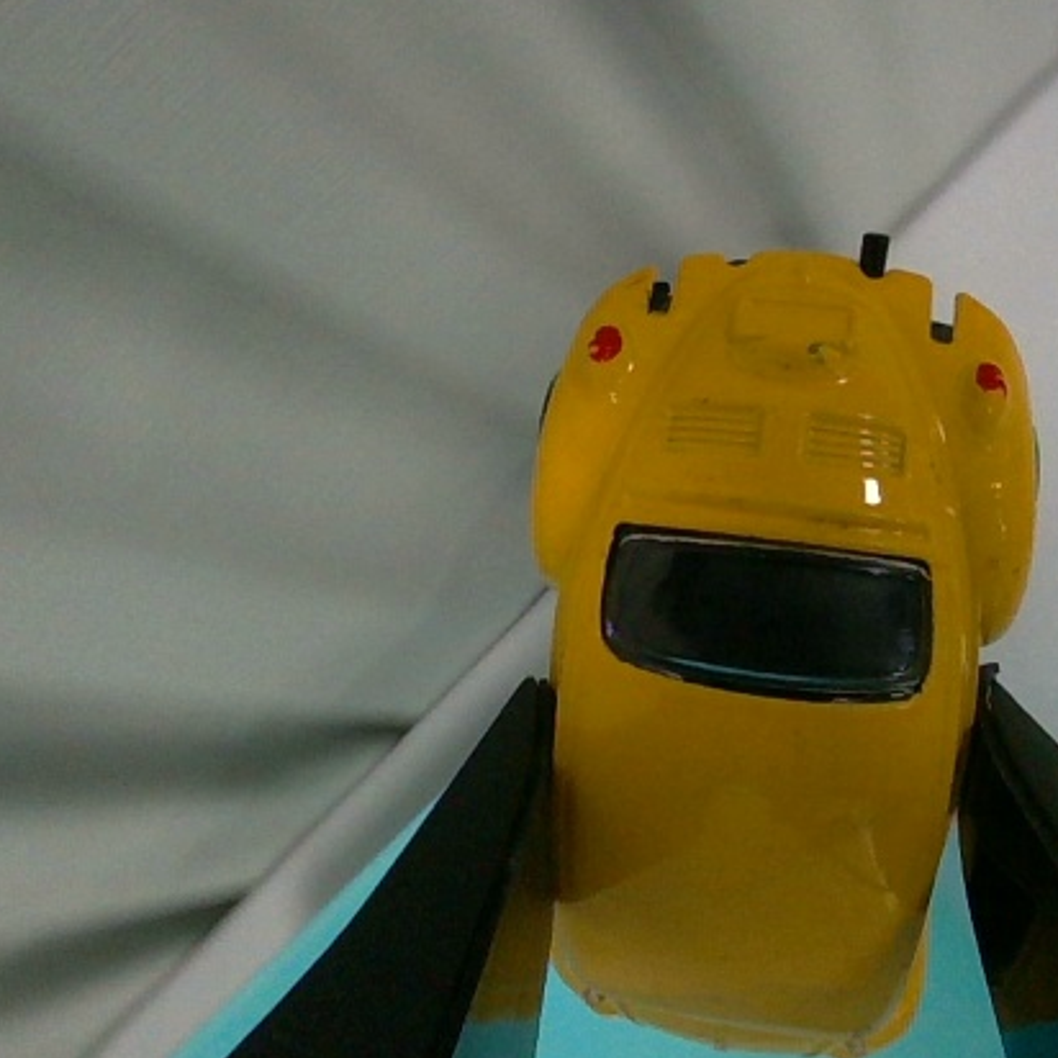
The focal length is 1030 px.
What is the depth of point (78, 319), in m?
0.192
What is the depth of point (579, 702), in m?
0.085
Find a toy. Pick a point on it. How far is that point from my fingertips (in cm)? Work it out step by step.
Where the fingertips would meet: at (730, 688), depth ≈ 10.2 cm
Toy: at (769, 640), depth ≈ 8.2 cm
Forward = object depth - fingertip depth = 8.2 - 10.2 = -2.0 cm
Right of the fingertips ≈ 0.1 cm
Down from the fingertips ≈ -0.8 cm
Total distance = √(forward² + right² + down²) = √((-2.0)² + 0.1² + (-0.8)²) = 2.2 cm
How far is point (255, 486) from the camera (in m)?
0.250
